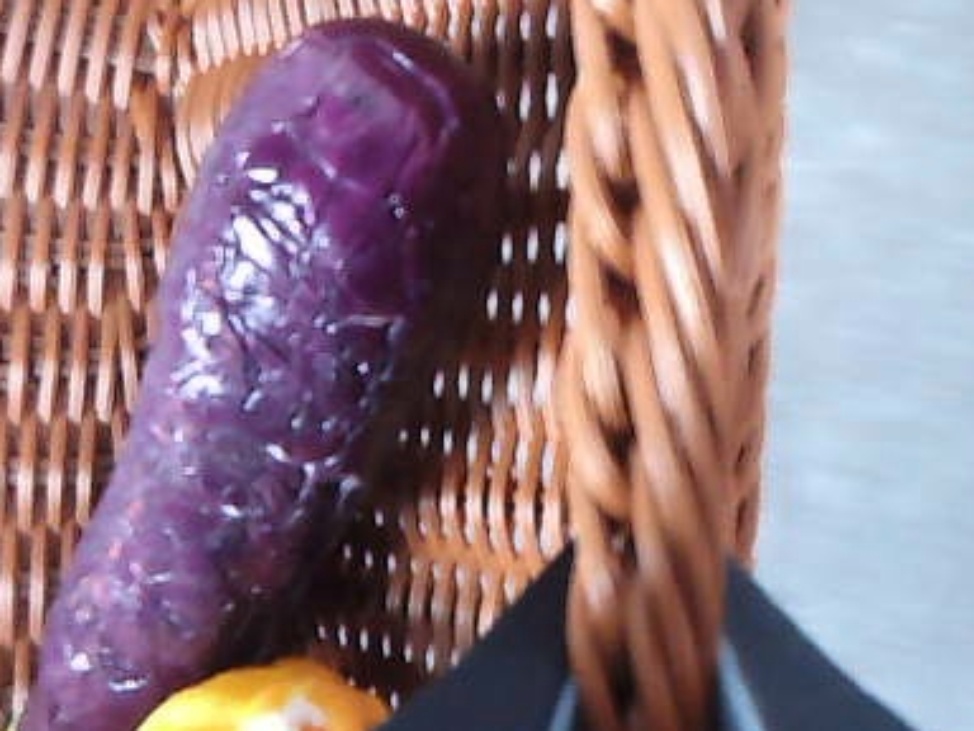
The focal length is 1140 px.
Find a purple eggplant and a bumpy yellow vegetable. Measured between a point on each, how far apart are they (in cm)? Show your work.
Purple eggplant: pixel (341, 219), depth: about 16.7 cm
Bumpy yellow vegetable: pixel (285, 719), depth: about 15.8 cm
Offset across the image: about 7.0 cm
Depth offset = 16.7 - 15.8 = 0.9 cm
Straight-line distance = sqrt(offset across the image^2 + depth offset^2) = sqrt(7.0^2 + 0.9^2) = 7.1 cm
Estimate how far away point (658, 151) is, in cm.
9.2
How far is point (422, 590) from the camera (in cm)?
19.4
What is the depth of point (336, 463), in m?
0.175
